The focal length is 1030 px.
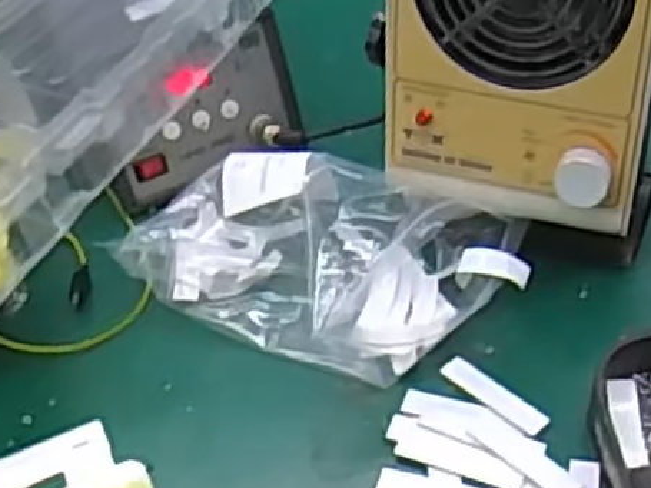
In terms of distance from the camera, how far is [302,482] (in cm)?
50.7

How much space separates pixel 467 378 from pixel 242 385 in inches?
4.70

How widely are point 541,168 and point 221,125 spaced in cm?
22.6

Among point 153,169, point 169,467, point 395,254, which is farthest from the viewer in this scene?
point 153,169

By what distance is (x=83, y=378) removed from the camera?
57.4cm

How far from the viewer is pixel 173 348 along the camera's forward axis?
578mm

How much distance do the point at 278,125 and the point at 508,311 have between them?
0.203 metres

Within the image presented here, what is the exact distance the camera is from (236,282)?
0.600 m

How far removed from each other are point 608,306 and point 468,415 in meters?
0.111

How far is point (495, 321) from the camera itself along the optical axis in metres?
0.564

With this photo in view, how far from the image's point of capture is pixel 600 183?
0.520m

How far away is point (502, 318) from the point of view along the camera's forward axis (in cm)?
56.4

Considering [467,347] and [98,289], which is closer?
[467,347]

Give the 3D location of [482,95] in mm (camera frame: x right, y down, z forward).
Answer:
(83, -78, 535)

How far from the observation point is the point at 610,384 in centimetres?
50.8

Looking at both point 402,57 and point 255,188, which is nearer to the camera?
point 402,57

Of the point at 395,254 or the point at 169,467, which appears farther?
the point at 395,254

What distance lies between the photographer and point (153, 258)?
0.615 metres

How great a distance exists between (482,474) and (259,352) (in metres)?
0.142

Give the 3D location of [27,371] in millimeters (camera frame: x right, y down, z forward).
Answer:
(-161, 69, 581)

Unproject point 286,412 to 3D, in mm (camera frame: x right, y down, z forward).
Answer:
(-19, 87, 539)

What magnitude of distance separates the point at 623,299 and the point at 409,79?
17.3 cm

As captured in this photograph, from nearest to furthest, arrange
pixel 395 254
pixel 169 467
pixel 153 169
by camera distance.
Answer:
pixel 169 467
pixel 395 254
pixel 153 169
